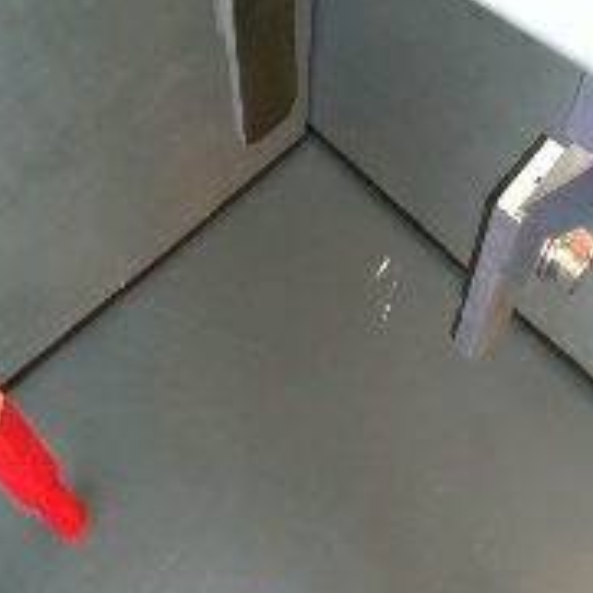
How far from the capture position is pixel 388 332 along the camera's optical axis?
1.137 ft

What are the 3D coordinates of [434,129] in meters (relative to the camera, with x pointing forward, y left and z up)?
(0.377, -0.103, 0.093)

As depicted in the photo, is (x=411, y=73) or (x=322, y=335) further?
(x=411, y=73)

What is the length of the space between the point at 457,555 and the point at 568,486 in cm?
7.7

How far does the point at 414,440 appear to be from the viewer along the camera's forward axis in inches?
12.19

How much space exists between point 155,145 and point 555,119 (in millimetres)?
275

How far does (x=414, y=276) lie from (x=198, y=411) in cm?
16.6

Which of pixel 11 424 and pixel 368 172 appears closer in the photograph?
pixel 11 424

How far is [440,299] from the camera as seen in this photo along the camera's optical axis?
35.7cm

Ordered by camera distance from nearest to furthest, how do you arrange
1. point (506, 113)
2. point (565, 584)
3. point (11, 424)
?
1. point (11, 424)
2. point (565, 584)
3. point (506, 113)

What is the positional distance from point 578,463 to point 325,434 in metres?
0.153

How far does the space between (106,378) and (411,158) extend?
0.247 metres

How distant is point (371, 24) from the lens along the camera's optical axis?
40.8 centimetres

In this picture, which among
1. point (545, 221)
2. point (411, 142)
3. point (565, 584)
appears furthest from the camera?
point (411, 142)

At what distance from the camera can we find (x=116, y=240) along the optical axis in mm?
363

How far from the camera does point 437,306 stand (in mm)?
355

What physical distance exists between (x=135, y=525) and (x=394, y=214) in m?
0.245

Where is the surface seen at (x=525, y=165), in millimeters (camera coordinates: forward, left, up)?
(111, -51, 22)

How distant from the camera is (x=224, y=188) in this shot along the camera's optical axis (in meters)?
0.401

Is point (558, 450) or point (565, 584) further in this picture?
point (558, 450)

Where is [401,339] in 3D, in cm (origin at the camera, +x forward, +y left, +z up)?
(34.4, -7.1, -2.2)

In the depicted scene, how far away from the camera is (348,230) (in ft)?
1.284

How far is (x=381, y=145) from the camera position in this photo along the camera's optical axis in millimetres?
402
